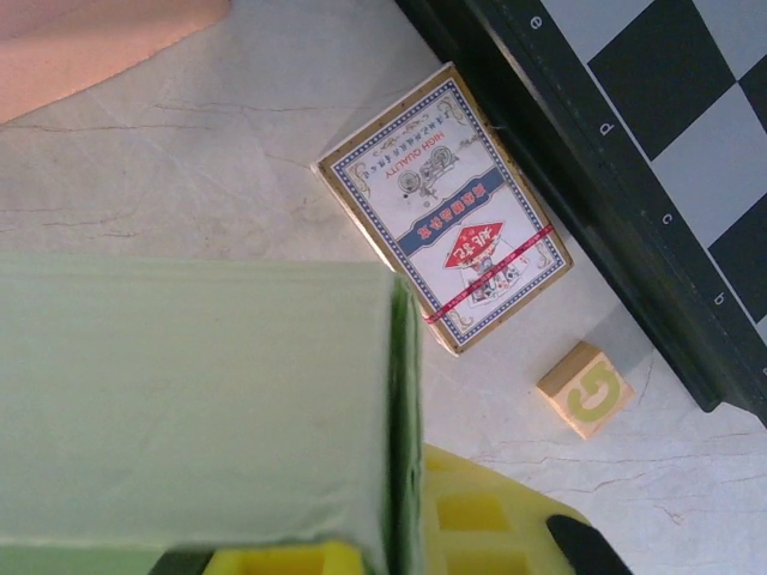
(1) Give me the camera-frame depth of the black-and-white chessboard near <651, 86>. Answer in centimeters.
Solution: 15 centimeters
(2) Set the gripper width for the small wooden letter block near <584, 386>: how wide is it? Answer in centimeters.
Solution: 3 centimeters
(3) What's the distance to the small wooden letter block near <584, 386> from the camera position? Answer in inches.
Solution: 8 inches
